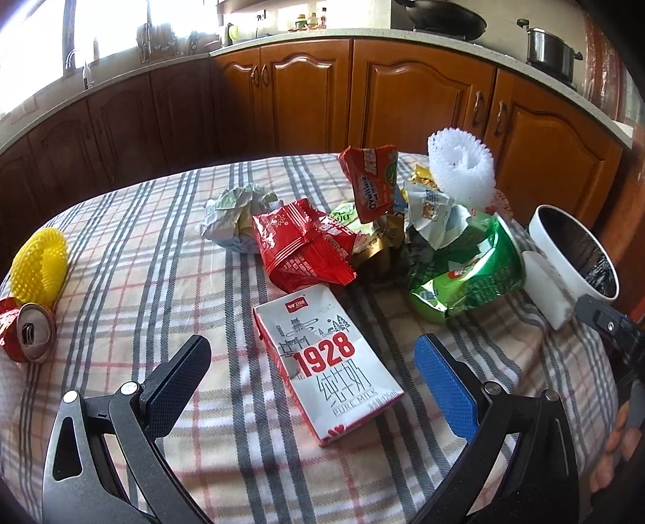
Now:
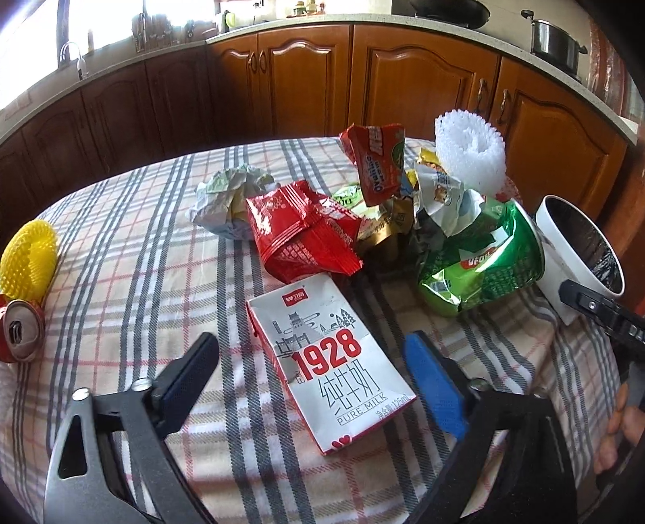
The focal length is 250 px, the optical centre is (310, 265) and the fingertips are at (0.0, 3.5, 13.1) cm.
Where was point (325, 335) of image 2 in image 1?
[323, 337]
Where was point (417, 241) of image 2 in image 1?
[408, 254]
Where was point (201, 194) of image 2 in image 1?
[210, 211]
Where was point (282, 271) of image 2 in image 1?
[285, 281]
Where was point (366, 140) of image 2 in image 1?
[361, 161]
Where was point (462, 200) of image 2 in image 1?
[450, 215]
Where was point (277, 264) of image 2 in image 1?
[280, 275]
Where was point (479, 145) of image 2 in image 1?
[468, 161]
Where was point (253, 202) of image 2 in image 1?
[259, 219]
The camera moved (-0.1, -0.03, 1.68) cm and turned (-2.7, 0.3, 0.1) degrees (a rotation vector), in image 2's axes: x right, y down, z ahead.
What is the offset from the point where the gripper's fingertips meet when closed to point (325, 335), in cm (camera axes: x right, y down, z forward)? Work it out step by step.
Match in image 1: (323, 337)
Lens distortion: too large to triangulate
Depth by eye ≈ 11.6 cm
Right of the camera = (x − centre x) × depth ÷ focal length = (325 − 310) × 11.6 ÷ 250 = 0.7 cm
Down from the camera = (y − centre y) × depth ÷ focal length = (335 − 265) × 11.6 ÷ 250 = 3.2 cm
Offset = (right, down, depth) − fingertips = (0.7, 3.2, 11.6) − (0.0, 3.5, 13.1) = (0.7, -0.3, -1.5) cm
Between the fingers? yes
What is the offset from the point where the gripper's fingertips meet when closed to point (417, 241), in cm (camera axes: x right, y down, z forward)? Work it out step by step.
Match in image 1: (408, 254)
Lens distortion: too large to triangulate
Depth by eye ≈ 15.4 cm
Right of the camera ≈ 7.1 cm
Down from the camera ≈ -1.6 cm
Offset = (right, down, depth) − fingertips = (7.1, -1.6, 15.4) − (0.0, 3.5, 13.1) = (7.1, -5.1, 2.3) cm
Between the fingers? no
